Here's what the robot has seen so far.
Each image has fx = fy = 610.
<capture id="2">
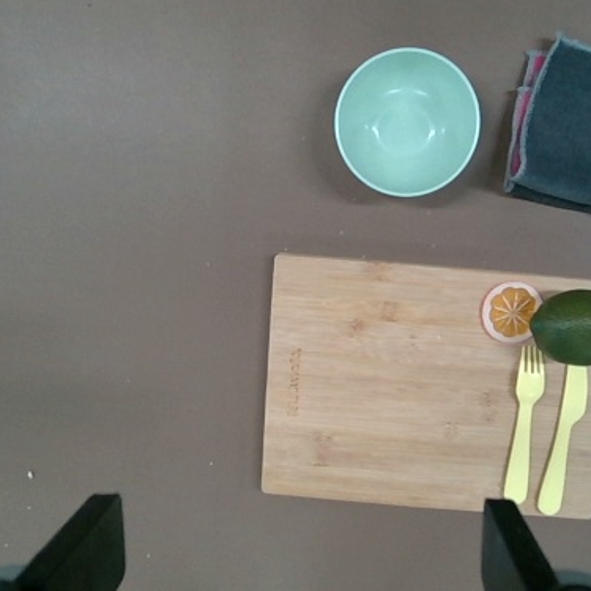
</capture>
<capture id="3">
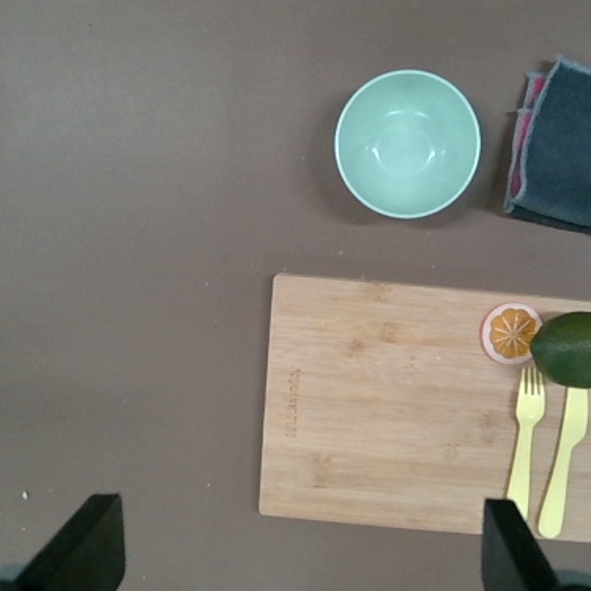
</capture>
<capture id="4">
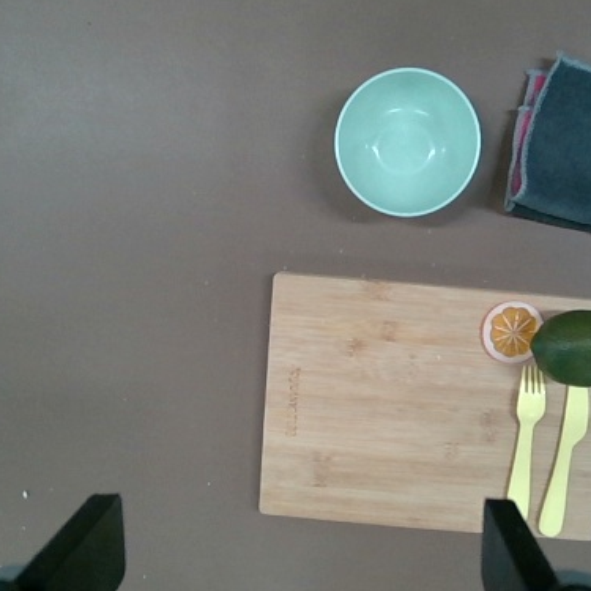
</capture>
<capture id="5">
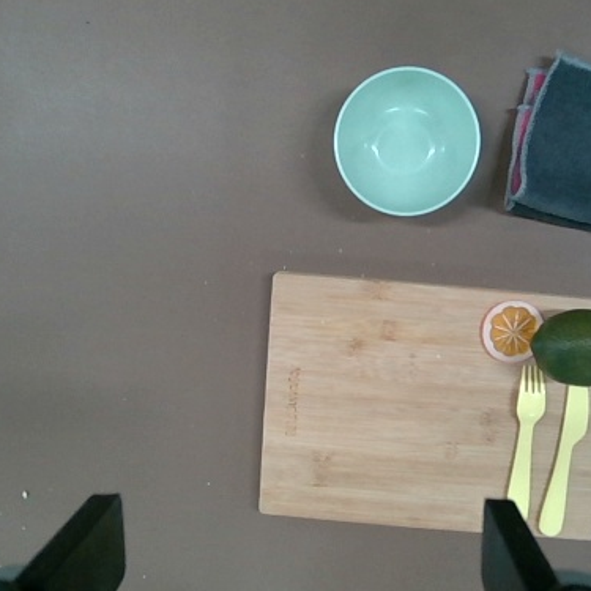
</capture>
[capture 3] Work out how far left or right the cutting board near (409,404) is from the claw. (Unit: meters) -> Right by 0.071 m
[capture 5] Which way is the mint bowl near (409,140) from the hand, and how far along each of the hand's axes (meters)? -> Right by 0.068 m, up by 0.148 m, forward by 0.395 m
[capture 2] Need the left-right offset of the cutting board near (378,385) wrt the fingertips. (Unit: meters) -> Right by 0.043 m
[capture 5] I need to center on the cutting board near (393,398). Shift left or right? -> Right
